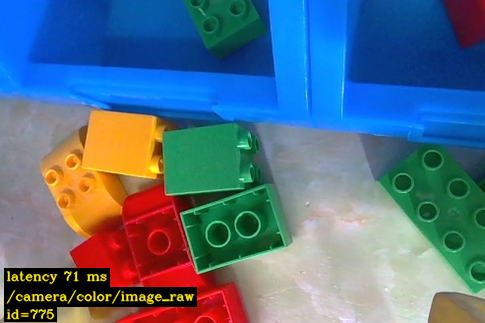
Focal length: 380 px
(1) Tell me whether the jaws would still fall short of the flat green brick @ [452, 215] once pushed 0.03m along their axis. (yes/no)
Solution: yes
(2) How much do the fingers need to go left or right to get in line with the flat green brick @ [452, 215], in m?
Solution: 0.085m right
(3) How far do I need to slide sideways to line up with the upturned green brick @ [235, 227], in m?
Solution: 0.010m left
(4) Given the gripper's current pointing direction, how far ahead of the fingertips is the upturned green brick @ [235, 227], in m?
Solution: 0.088m
